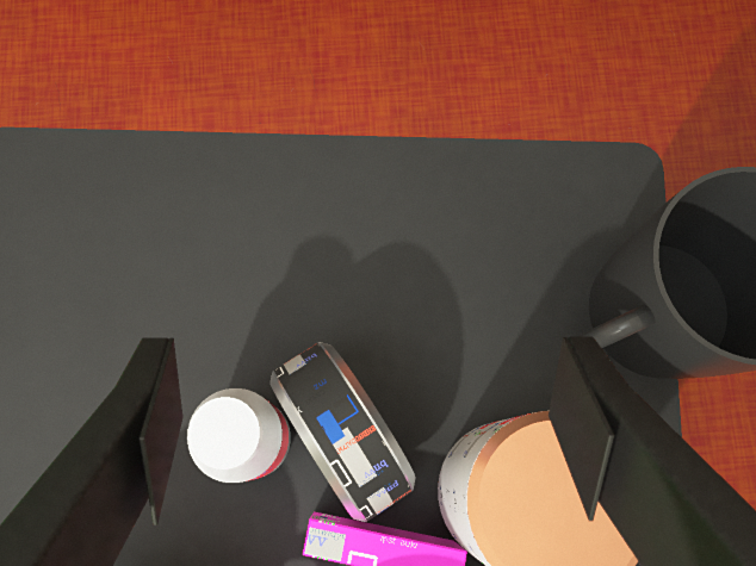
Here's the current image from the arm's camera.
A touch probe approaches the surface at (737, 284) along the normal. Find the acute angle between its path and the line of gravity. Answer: ~85 degrees
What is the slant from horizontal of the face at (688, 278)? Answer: ~0 degrees
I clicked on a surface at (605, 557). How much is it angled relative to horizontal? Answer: ~0 degrees
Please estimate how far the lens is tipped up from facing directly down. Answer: ~13 degrees
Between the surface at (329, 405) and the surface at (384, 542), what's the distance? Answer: ~3 inches
